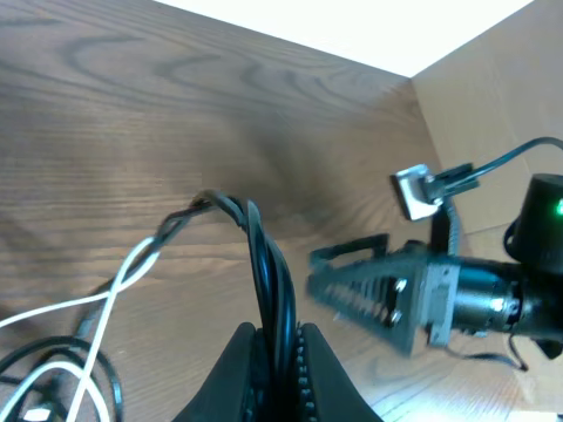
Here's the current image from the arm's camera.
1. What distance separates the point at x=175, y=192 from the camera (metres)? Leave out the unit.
0.420
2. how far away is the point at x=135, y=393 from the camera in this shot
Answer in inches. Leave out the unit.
13.2
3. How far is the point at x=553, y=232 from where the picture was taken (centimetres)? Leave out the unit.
25.5
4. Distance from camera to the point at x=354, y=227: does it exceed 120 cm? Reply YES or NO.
NO
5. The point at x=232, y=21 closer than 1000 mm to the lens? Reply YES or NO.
YES
